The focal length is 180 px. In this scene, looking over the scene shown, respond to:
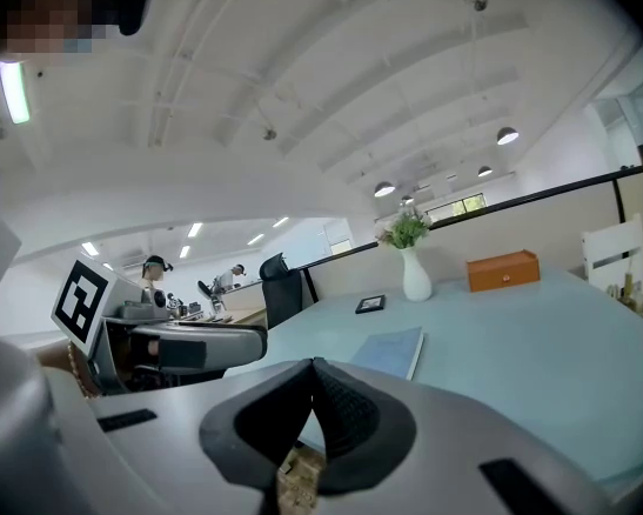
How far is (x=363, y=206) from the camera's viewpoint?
5.614 meters

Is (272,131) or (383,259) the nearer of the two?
(383,259)

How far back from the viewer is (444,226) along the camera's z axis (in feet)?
2.284

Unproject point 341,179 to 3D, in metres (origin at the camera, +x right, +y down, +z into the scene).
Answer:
(0.573, -2.233, 4.888)

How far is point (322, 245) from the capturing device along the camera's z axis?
240.07 inches

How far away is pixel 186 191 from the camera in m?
2.095

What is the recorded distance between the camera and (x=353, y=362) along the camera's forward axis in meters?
0.355

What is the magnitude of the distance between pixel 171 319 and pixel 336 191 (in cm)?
504.6

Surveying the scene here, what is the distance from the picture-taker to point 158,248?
3722 millimetres

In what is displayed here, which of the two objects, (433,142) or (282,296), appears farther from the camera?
(433,142)

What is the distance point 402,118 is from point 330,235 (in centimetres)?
395.6

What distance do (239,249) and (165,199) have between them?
339.3 cm

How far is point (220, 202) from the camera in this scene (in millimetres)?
2462

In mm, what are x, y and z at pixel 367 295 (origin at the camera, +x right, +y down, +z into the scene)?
(237, 195, 885)

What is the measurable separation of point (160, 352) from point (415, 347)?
390 millimetres

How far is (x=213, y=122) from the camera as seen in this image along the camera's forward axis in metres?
2.193

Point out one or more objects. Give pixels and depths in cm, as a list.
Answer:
- book (394, 352): 33.2 cm

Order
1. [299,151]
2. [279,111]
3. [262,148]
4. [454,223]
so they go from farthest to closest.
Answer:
[299,151] > [262,148] > [279,111] > [454,223]
